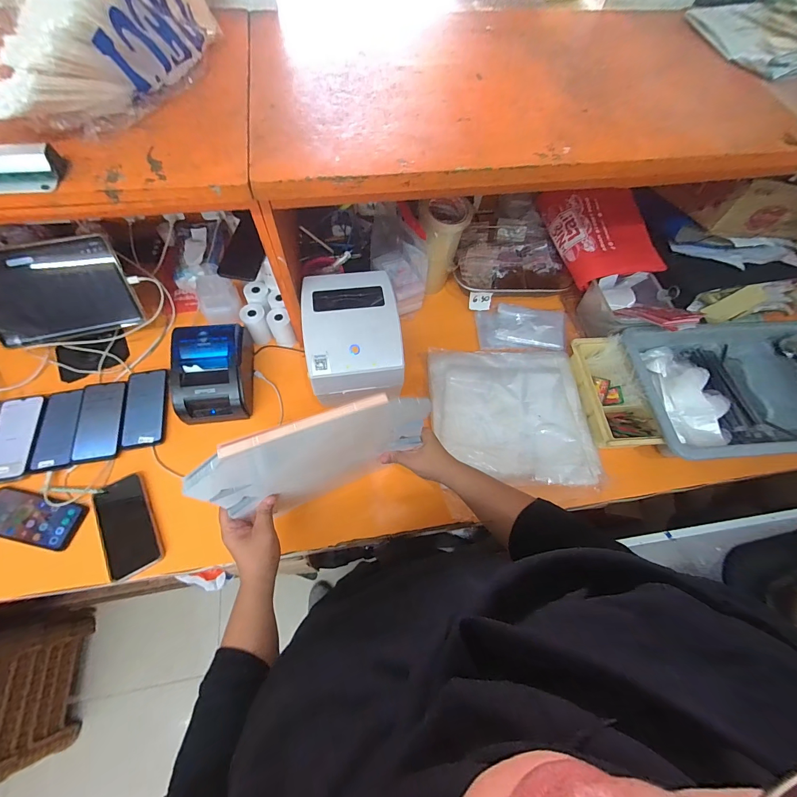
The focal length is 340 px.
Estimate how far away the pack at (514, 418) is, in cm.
69.7
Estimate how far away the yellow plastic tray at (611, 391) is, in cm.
69.2
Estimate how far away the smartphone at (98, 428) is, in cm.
65.8
